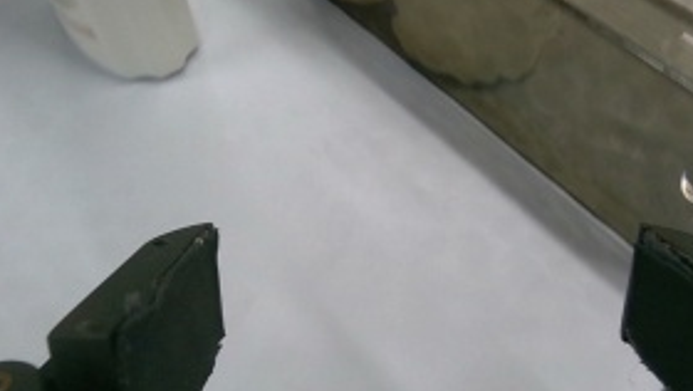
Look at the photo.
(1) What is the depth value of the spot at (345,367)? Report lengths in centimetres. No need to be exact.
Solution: Estimated at 19 cm.
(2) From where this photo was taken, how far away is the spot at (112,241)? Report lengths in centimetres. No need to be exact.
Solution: Estimated at 22 cm.
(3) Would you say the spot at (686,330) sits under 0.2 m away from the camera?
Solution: Yes
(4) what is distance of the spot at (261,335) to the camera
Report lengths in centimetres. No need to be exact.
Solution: Somewhere near 19 cm.
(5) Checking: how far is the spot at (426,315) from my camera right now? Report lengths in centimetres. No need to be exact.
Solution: 20 cm.
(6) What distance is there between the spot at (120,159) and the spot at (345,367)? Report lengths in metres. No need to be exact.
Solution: 0.14 m
